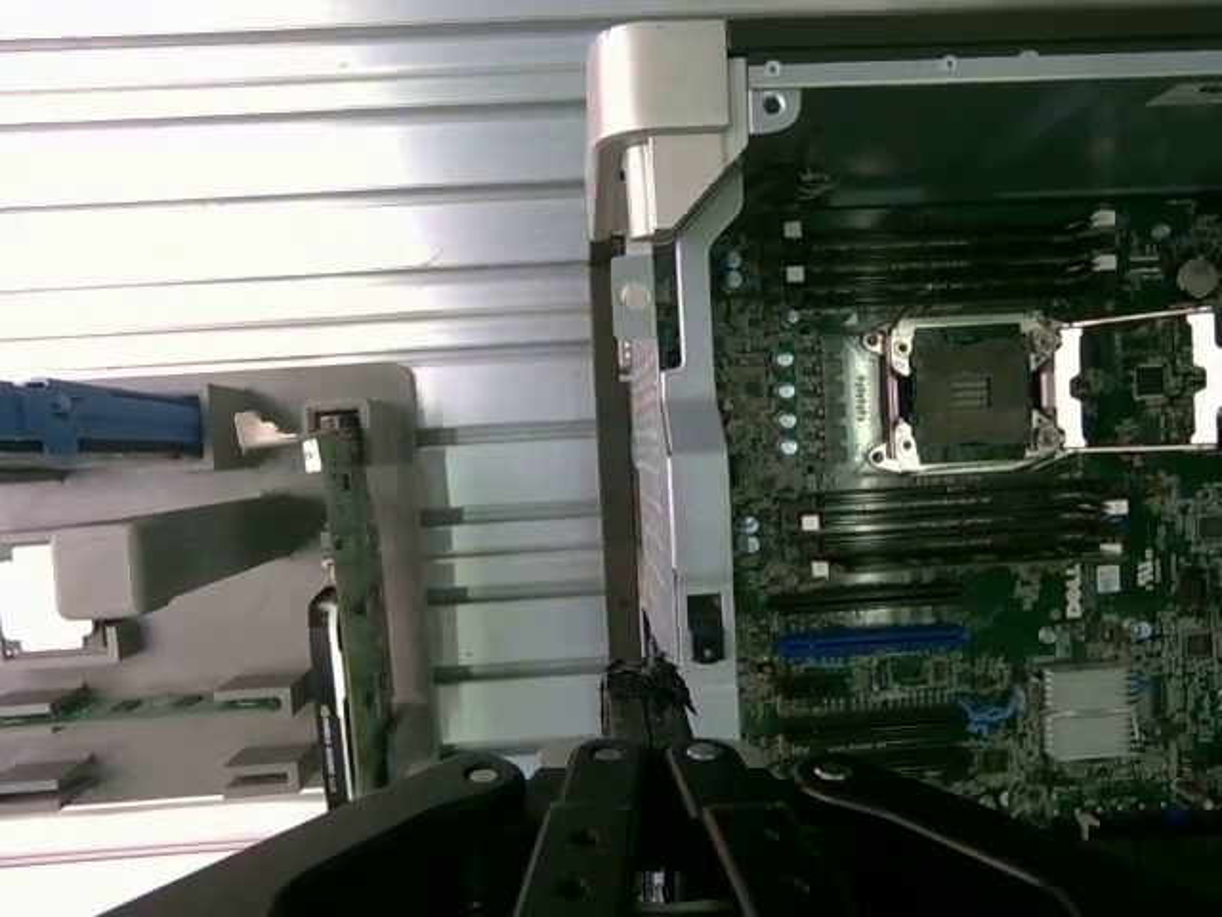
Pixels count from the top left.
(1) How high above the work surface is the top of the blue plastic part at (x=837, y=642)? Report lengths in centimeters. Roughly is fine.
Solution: approximately 3 centimetres
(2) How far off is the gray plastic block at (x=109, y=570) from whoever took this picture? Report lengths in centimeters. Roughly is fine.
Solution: approximately 23 centimetres
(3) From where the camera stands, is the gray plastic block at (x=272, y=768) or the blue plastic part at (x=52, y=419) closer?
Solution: the blue plastic part
